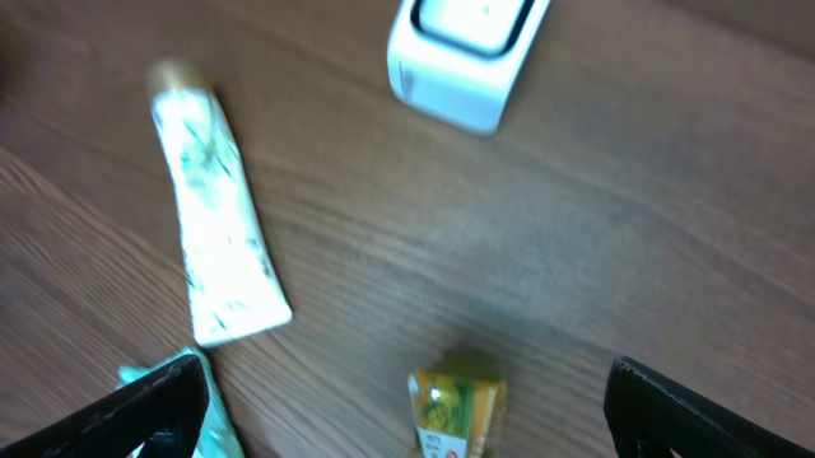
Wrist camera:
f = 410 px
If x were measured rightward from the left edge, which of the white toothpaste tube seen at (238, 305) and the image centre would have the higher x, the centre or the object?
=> The centre.
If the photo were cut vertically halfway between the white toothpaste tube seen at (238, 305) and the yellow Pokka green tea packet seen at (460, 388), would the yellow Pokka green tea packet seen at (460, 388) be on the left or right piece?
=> Right.
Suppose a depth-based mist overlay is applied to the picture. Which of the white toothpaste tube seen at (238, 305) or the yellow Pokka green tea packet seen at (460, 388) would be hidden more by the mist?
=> The white toothpaste tube.
